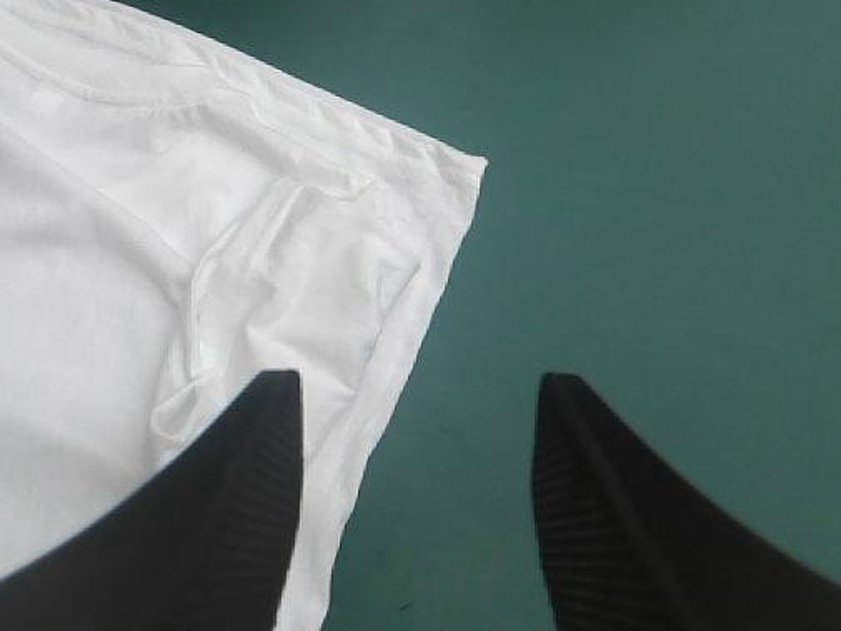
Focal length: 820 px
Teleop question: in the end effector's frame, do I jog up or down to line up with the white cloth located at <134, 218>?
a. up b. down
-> b
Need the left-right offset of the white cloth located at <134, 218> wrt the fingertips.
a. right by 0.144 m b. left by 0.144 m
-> b
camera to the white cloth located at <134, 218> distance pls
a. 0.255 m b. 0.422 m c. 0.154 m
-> b
